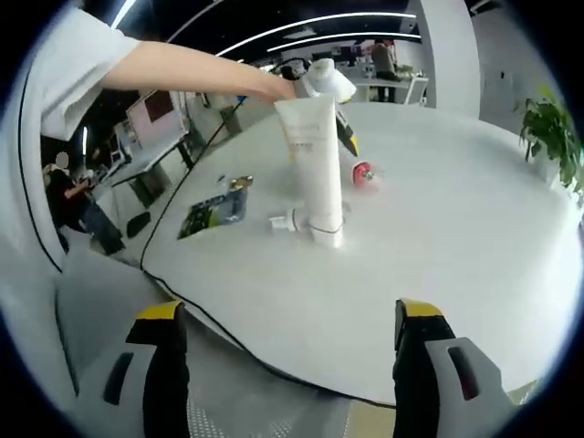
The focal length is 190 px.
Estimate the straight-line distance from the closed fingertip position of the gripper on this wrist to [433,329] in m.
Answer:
0.088

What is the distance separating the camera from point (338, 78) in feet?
0.712

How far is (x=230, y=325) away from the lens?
205 millimetres

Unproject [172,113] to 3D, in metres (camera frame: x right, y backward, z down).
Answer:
(-0.448, -0.559, -0.407)

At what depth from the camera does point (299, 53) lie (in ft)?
12.022

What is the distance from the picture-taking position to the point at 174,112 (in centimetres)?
55.6

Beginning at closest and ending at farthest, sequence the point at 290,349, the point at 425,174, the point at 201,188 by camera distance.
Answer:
the point at 290,349 < the point at 425,174 < the point at 201,188

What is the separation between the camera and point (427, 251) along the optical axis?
209mm

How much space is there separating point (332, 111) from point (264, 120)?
37.12 inches

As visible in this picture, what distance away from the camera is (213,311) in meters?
0.223

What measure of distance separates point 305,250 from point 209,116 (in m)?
3.809

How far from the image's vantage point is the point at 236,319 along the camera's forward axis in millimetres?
209

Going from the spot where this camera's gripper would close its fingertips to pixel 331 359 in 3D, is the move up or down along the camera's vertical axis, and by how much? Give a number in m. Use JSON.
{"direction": "down", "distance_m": 0.085}

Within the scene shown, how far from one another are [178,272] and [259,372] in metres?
0.220

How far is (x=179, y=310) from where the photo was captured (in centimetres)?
8.8

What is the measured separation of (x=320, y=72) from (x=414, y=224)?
255 millimetres

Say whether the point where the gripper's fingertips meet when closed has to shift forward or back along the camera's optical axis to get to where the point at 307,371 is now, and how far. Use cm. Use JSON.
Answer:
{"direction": "forward", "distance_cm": 2.1}

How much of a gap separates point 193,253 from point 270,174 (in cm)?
25.2

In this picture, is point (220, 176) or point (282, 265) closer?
point (282, 265)

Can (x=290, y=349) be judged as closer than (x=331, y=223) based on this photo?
Yes

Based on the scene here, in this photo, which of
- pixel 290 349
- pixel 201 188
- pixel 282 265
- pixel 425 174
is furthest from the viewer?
pixel 201 188

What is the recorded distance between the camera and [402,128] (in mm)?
522

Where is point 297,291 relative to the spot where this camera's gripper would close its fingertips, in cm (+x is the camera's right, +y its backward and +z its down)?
(-0.1, -9.4, 3.1)

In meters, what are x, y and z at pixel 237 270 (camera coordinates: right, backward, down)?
(-0.074, -0.266, 0.073)

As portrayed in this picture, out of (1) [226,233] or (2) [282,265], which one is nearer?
(2) [282,265]

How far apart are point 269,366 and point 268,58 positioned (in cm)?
570.5

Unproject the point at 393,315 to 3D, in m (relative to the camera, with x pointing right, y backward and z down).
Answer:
(0.113, -0.168, 0.103)
